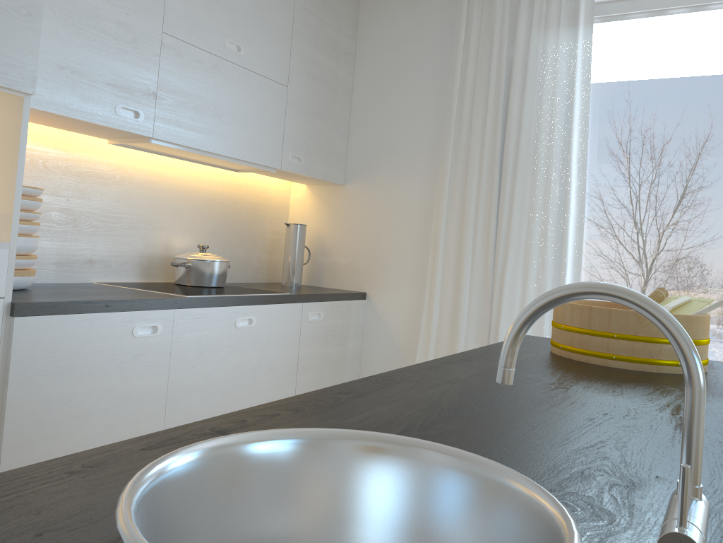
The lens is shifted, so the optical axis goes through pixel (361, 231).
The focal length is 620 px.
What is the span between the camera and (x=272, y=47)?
9.87ft

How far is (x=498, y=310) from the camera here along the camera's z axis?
299 cm

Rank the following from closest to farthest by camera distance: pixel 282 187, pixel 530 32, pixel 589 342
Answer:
pixel 589 342 → pixel 530 32 → pixel 282 187

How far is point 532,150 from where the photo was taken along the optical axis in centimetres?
300

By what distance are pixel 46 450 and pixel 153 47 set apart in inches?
57.9

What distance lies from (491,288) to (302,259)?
3.59ft

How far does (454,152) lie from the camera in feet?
10.6

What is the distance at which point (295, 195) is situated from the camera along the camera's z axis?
380cm

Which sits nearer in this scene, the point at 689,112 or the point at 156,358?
the point at 156,358

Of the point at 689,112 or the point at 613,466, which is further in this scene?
the point at 689,112

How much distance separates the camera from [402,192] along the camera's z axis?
3.43 m

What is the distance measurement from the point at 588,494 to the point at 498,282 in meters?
2.42

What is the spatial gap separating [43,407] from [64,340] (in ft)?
0.67

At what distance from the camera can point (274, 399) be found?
9.32 ft

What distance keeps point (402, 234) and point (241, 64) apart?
1235 millimetres

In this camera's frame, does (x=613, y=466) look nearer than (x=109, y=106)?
Yes

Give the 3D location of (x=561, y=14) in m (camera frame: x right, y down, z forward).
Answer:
(0.95, -1.03, 2.98)

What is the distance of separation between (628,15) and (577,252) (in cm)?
115

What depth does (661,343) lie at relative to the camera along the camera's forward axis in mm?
1447

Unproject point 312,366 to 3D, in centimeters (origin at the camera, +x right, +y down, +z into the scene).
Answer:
(-24, 66, 309)

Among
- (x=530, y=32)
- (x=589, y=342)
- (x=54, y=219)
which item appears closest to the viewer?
(x=589, y=342)

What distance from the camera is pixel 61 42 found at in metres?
2.08

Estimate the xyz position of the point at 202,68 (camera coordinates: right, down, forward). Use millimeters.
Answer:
(-670, -685, 2628)
